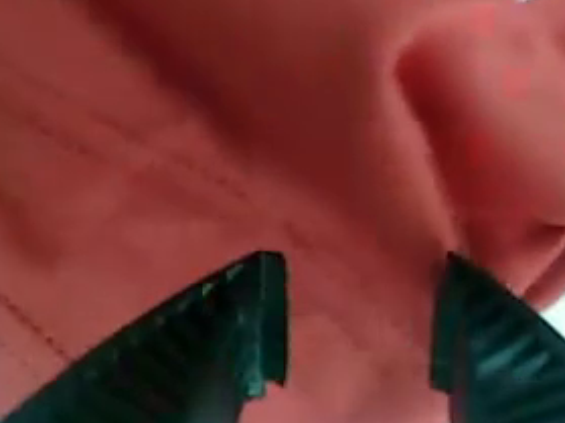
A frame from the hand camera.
Q: what is distance of the spot at pixel (x=513, y=221) to the camera
Answer in a sentence.
A: I'd estimate 160 millimeters.
Q: Please report the distance between the lens and the spot at pixel (x=519, y=57). Tell me briefly.
A: About 151 millimeters.
Q: How far is the spot at pixel (x=217, y=201) from where the picture was taken? Tell me briefly.
A: 154 millimeters.
Q: What's the spatial distance between the spot at pixel (x=256, y=195) and the spot at pixel (x=513, y=221)? Tell me briefly.
A: Just about 46 millimeters.
Q: Could you tell me how far apart the spot at pixel (x=217, y=201) and the spot at pixel (x=519, y=57) really are? Answer in a sentence.
A: It comes to 56 millimeters.
Q: Let me know the depth of the spot at pixel (x=318, y=173). Tell me briefly.
A: 150 millimeters or so.
Q: Find the real distance, not the image one, between the spot at pixel (x=318, y=173) and the spot at pixel (x=529, y=61). Tell me briefly.
A: roughly 41 millimeters
